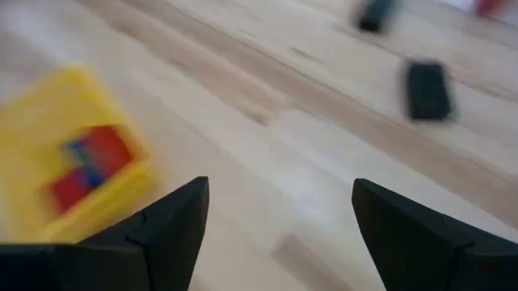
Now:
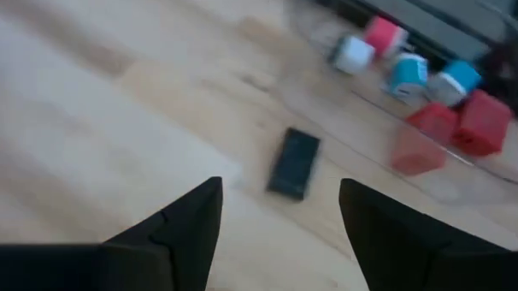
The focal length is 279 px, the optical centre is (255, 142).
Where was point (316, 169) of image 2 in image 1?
[388, 23]
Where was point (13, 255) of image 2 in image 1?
on the gripper
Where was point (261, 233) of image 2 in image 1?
[342, 60]
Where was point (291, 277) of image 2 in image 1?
[368, 86]
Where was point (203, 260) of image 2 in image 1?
on the gripper
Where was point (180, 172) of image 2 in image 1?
[280, 29]
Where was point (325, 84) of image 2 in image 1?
out of view
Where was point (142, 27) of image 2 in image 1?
out of view
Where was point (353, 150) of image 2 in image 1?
[423, 10]
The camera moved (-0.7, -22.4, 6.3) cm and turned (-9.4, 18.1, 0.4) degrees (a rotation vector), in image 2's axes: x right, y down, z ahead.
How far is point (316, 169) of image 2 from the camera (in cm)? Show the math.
Same point in image 1: (388, 23)
Lens distortion: small
With the camera's turn undone = (388, 23) rotated by (9.4, -18.1, -0.4) degrees = (297, -22)
Parallax in y = -22 − 169 = -191 px
Pixels from centre = -22 − 142 = -164 px
Depth = (focal length × move down − pixels from centre × move ahead) ÷ parallax = (279 × (-22.4) − (-164) × 6.3) ÷ (-191) = (-6249.6 − (-1033.2)) ÷ (-191) = -5216.4 ÷ (-191) = 27.3 cm
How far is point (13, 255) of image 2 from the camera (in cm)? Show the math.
Same point in image 1: it moves with the camera, so can't triangulate
Estimated depth ≈ 3.5 cm
